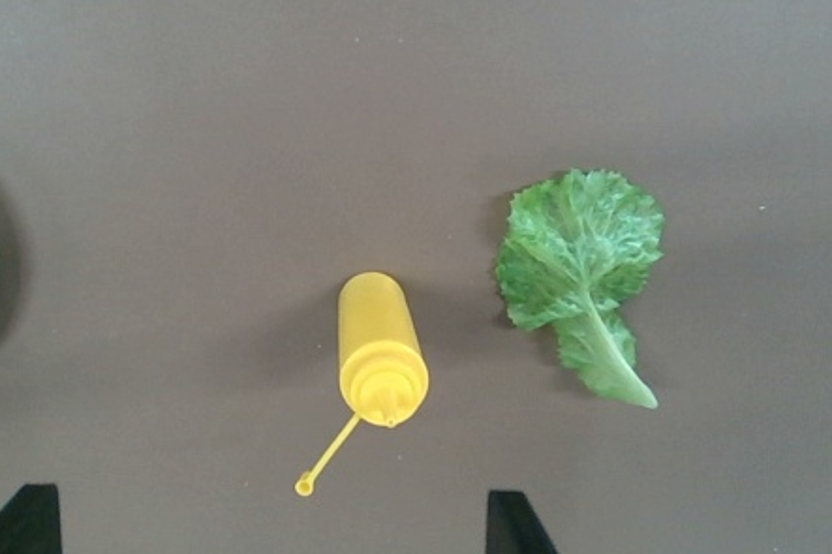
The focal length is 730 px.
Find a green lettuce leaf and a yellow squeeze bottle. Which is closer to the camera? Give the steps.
Green lettuce leaf: pixel (579, 252), depth ≈ 49.3 cm
Yellow squeeze bottle: pixel (384, 370), depth ≈ 38.1 cm
Comparison: 38.1 < 49.3
Answer: yellow squeeze bottle
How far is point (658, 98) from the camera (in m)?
0.485
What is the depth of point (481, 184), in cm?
50.3
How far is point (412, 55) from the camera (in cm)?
48.0
